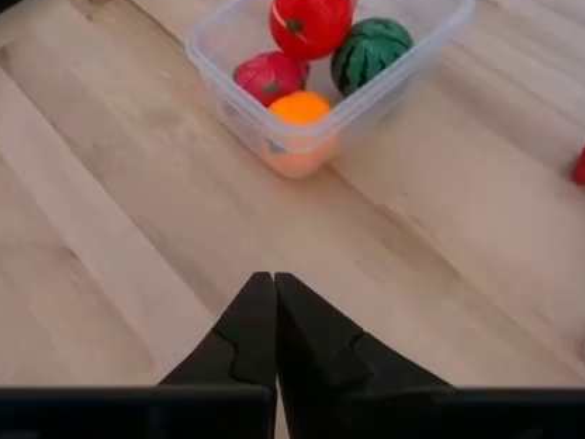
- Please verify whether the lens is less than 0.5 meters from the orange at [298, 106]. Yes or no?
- Yes
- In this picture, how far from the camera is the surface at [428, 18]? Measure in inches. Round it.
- 13 inches
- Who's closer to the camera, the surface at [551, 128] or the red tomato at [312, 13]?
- The red tomato at [312, 13]
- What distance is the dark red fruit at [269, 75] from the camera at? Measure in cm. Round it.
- 32 centimeters
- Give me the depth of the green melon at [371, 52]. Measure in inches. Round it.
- 13 inches
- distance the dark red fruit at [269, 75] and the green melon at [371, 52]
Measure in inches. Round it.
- 3 inches
